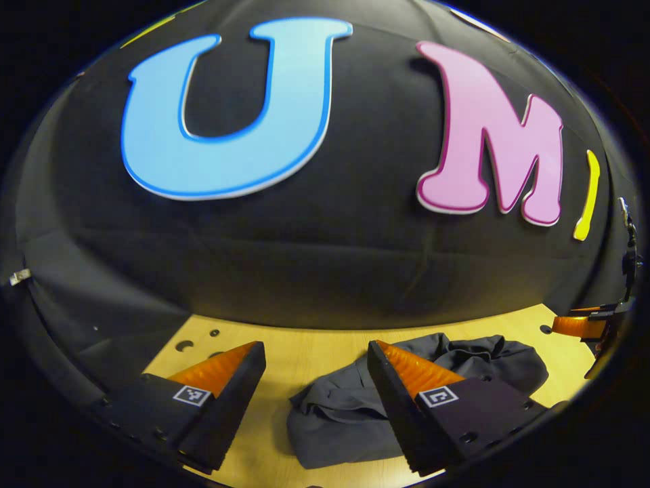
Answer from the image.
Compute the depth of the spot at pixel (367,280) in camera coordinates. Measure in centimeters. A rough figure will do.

About 33 centimeters from the camera.

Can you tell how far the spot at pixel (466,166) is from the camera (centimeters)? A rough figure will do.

Roughly 22 centimeters from the viewpoint.

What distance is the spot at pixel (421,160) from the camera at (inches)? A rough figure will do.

Looks like 9 inches.

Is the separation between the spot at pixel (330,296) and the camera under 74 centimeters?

yes

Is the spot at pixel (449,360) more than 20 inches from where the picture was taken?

no

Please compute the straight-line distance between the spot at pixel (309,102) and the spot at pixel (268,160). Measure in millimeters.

My estimate is 89 millimeters.

